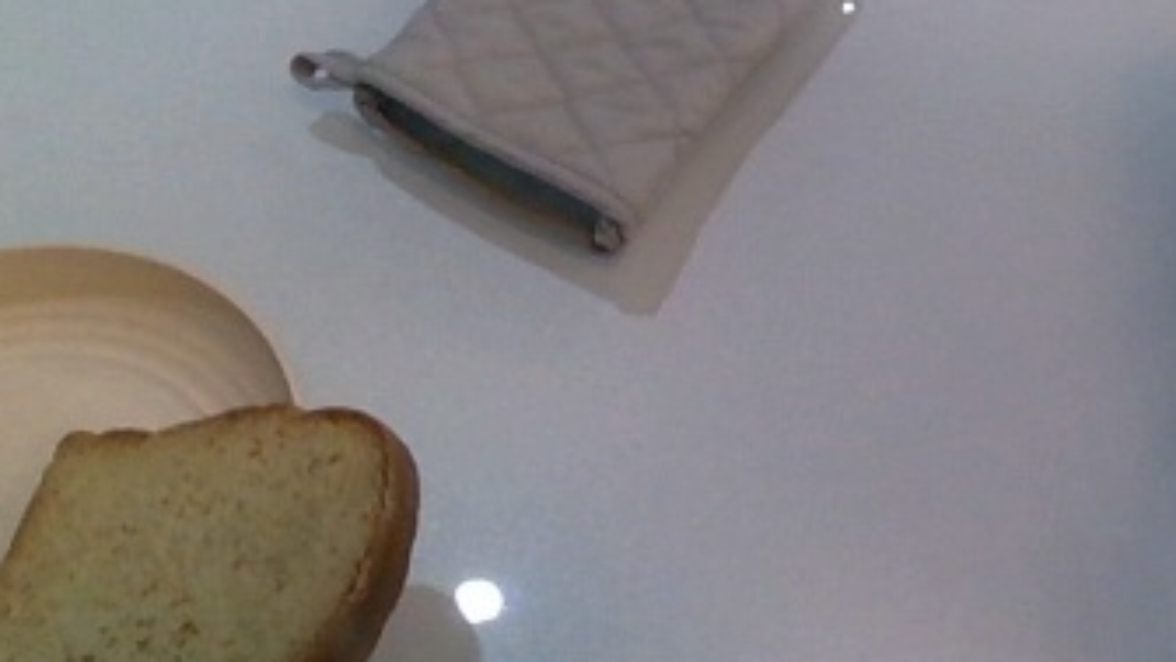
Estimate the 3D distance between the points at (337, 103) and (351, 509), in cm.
27.3
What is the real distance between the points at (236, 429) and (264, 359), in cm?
5.7
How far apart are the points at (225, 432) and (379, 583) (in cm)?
8.9
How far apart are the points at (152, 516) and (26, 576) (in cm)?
4.4
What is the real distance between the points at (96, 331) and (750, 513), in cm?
26.4
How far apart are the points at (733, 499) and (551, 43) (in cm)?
22.1
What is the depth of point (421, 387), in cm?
52.3
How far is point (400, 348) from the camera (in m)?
0.525
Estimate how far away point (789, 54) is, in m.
0.609
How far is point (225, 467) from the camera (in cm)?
42.8
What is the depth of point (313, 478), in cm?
40.8
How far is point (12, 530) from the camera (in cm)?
44.6
